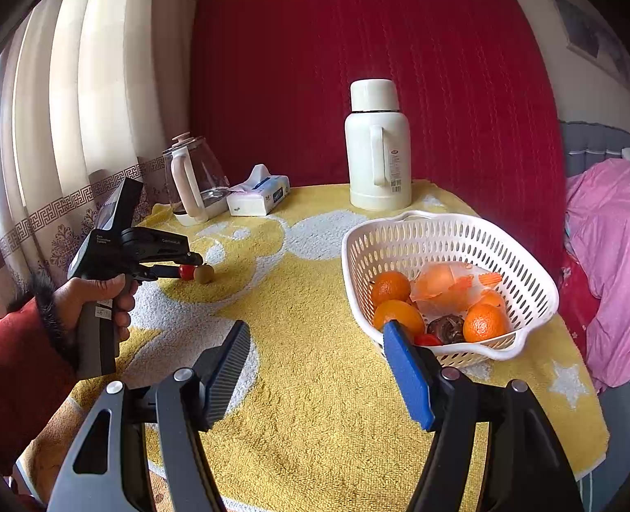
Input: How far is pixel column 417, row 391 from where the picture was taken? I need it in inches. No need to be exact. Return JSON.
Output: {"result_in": 3}
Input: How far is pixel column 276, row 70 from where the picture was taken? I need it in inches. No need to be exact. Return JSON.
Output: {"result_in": 34}
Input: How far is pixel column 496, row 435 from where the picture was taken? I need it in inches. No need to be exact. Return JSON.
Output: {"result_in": 2}
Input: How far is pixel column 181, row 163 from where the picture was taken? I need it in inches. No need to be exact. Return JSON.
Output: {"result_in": 16}
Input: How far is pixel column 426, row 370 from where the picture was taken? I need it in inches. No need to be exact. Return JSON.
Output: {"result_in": 3}
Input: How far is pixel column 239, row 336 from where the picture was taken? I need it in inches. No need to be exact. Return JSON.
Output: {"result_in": 4}
